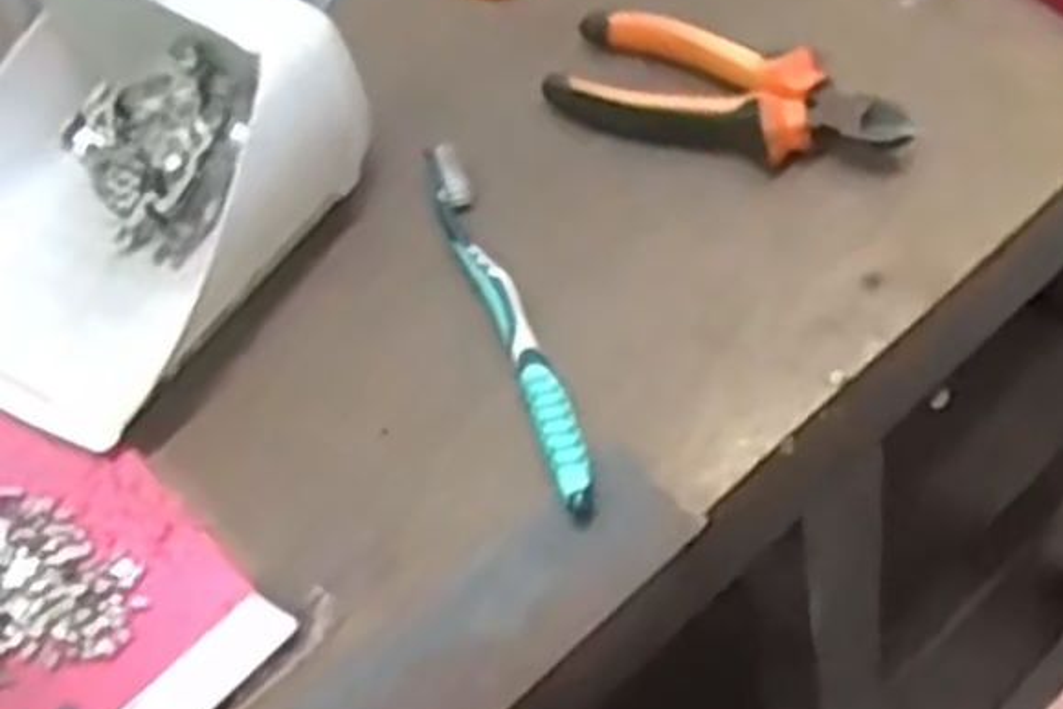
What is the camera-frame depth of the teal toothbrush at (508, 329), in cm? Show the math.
Edge pixels: (433, 150), (593, 512)
Actual size across the line of sight ≈ 14.8 cm
Apparent size = √((593 − 433)² + (512 − 150)²) = 396 px
Focal length ≈ 1410 px
Depth = focal length × actual size / apparent size = 1410 × 14.8 / 396 = 52.7 cm
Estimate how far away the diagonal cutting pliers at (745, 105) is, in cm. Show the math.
Edge pixels: (549, 75), (906, 146)
Actual size across the line of sight ≈ 14.9 cm
Apparent size = √((906 − 549)² + (146 − 75)²) = 364 px
Depth = focal length × actual size / apparent size = 1410 × 14.9 / 364 = 57.7 cm
